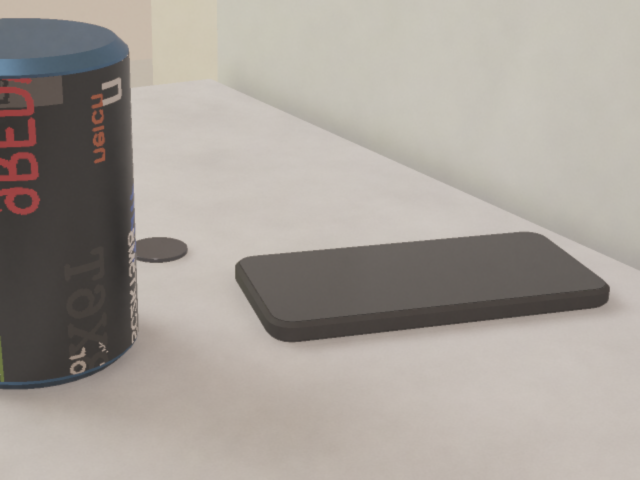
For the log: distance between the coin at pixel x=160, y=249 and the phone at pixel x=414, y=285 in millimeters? 115
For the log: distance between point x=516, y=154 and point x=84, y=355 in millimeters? 263
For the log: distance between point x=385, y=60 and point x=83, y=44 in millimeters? 299
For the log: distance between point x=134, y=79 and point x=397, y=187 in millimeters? 4182
